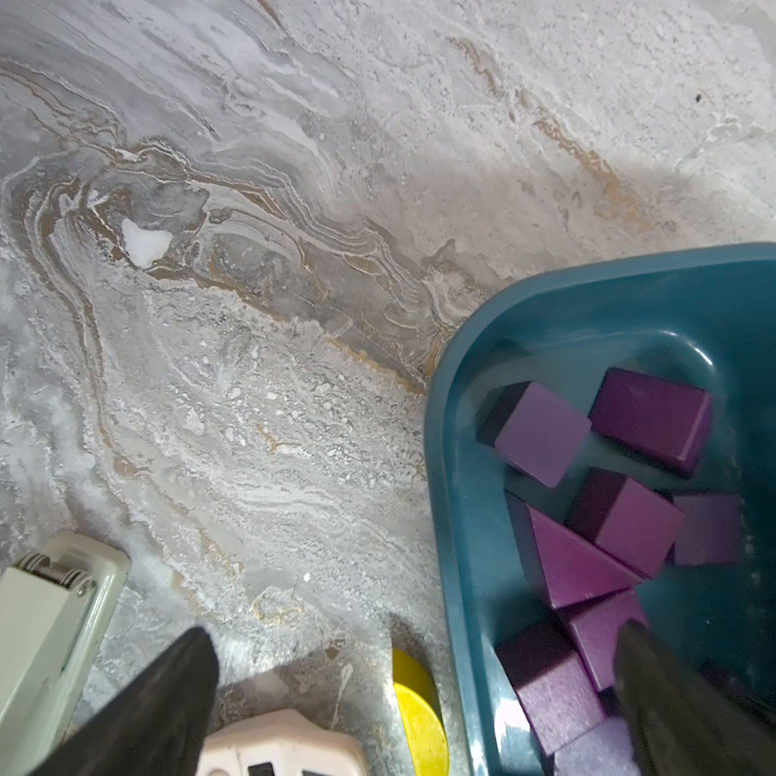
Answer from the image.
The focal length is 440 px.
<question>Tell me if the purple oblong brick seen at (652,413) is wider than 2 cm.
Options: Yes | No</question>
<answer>Yes</answer>
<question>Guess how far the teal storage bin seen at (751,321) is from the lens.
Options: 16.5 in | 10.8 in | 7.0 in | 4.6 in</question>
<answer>7.0 in</answer>
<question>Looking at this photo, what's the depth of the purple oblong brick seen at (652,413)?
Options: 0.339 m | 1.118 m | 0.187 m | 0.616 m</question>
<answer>0.187 m</answer>
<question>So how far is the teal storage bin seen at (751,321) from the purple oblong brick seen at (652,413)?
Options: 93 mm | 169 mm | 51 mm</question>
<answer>51 mm</answer>
